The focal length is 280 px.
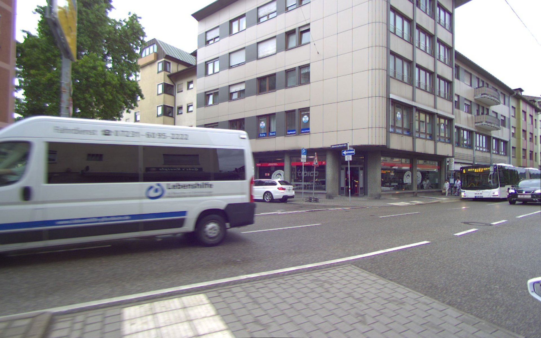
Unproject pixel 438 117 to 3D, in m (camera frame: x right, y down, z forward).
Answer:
(16.11, -5.03, 27.01)

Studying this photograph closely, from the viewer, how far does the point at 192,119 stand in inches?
1340

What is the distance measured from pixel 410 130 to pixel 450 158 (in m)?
9.22

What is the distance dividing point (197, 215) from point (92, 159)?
6.87 ft

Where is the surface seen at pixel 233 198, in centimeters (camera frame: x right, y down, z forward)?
(-85, 58, 603)

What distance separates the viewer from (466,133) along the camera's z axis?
31.9 m

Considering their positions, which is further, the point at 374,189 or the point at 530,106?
the point at 530,106

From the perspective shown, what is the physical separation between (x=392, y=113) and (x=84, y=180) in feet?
64.3

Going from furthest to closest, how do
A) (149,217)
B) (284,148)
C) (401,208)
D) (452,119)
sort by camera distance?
(452,119) > (284,148) > (401,208) > (149,217)

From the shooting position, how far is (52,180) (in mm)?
4674

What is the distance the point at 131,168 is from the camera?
5.09m

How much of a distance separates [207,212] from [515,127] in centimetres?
5435

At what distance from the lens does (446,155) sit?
27.3 metres

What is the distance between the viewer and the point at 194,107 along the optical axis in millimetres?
33778

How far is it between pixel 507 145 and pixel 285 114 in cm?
3730

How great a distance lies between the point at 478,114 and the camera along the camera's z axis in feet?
103

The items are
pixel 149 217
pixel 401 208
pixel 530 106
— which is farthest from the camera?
pixel 530 106

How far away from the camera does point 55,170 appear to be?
4.78 meters

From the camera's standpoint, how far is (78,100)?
1850cm

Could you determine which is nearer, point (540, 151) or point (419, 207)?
point (419, 207)

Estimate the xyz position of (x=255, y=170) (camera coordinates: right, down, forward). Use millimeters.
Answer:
(-401, -11, 6384)

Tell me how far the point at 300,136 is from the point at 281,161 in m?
2.59

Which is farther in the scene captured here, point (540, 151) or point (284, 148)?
point (540, 151)
